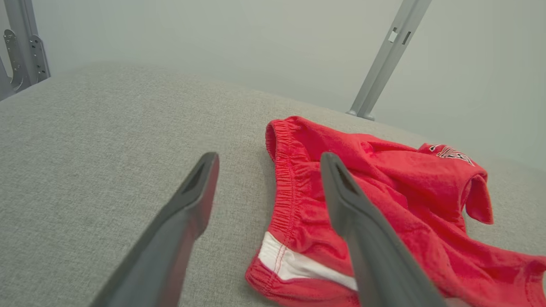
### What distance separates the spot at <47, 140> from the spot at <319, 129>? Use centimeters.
Around 25.5 cm.

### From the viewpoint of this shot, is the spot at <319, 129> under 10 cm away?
No.

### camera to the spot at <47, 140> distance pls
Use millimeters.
Around 224 mm.

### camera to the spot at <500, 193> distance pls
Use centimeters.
Around 37.1 cm.

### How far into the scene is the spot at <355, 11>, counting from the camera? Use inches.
Around 24.9 in.

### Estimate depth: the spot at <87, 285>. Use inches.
Around 5.9 in.

